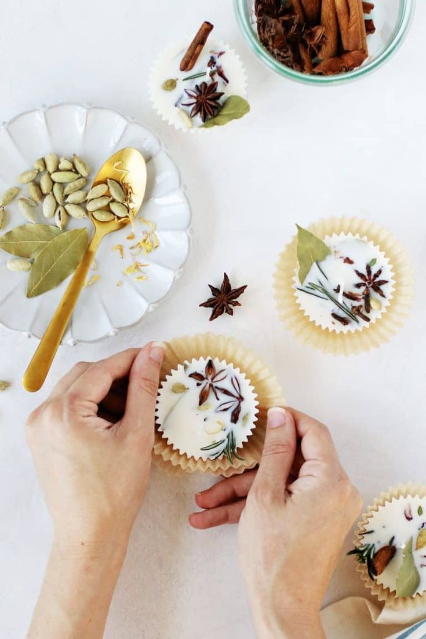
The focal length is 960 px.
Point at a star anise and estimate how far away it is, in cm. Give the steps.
Pixel: (232, 400)
Opposite edges: (230, 422), (233, 377)
Size in pixels = sqrt((233 - 230)**2 + (422 - 377)**2) = 45 px
Real size ~ 2.5 cm
Distance from the camera = focal length * real size / size in pixels = 960 * 2.5 / 45 = 53.3 cm
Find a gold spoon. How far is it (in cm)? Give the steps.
Pixel: (66, 305)
Opposite edges: (28, 389), (135, 150)
Size in pixels = sqrt((135 - 28)**2 + (389 - 150)**2) = 262 px
Real size ~ 14.3 cm
Distance from the camera = focal length * real size / size in pixels = 960 * 14.3 / 262 = 52.4 cm
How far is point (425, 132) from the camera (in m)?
0.54
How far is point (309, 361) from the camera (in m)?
0.54
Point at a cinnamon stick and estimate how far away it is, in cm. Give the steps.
Pixel: (341, 63)
Opposite edges: (313, 72), (367, 55)
Size in pixels = sqrt((367 - 313)**2 + (72 - 55)**2) = 57 px
Real size ~ 3.0 cm
Distance from the camera = focal length * real size / size in pixels = 960 * 3.0 / 57 = 50.5 cm
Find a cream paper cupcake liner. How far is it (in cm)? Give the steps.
Pixel: (367, 332)
Opposite edges: (286, 324), (407, 257)
Size in pixels = sqrt((407 - 286)**2 + (324 - 257)**2) = 138 px
Real size ~ 7.7 cm
Distance from the camera = focal length * real size / size in pixels = 960 * 7.7 / 138 = 53.6 cm
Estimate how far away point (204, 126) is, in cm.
52.8
